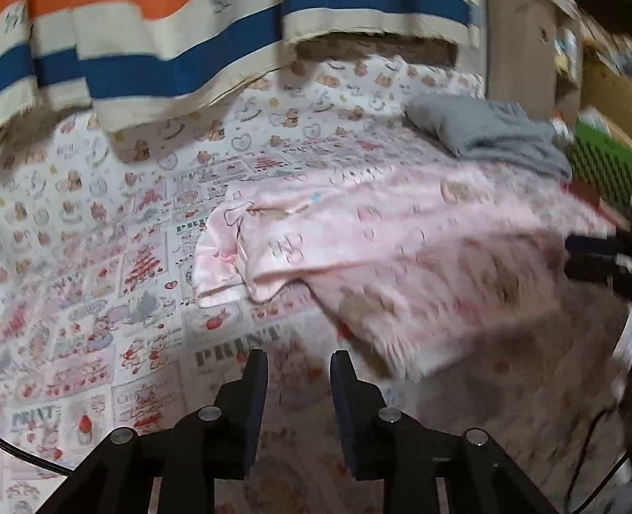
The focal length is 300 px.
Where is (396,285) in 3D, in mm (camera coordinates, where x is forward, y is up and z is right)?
(154, -15, 43)

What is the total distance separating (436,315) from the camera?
0.448 ft

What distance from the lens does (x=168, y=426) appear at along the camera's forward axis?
121 mm

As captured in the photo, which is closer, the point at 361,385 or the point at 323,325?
the point at 361,385

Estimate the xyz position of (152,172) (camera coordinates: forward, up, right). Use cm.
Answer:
(42.0, 14.5, -26.6)

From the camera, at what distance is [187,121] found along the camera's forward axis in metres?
0.404

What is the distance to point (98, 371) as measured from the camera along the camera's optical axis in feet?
0.490

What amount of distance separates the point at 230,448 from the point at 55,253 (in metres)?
0.396

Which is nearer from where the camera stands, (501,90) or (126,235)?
(126,235)

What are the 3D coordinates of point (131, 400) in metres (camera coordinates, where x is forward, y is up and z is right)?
(0.134, -0.083, -0.108)

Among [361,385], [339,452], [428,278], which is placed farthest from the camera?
[428,278]

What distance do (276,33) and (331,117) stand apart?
0.629 feet

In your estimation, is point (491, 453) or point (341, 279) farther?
point (341, 279)

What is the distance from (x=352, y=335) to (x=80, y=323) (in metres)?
0.218

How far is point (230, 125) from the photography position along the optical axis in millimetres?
446

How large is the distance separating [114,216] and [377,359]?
1.246ft

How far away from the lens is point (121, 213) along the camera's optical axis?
33.7cm

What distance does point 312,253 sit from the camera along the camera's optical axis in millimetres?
170

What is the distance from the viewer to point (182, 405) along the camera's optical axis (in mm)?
130

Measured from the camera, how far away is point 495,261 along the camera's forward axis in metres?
0.167

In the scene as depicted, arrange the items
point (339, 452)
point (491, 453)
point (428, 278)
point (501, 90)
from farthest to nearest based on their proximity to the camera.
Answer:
point (501, 90) > point (428, 278) > point (339, 452) > point (491, 453)

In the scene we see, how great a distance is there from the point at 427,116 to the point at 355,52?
9.61 inches

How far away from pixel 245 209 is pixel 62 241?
1.447 feet
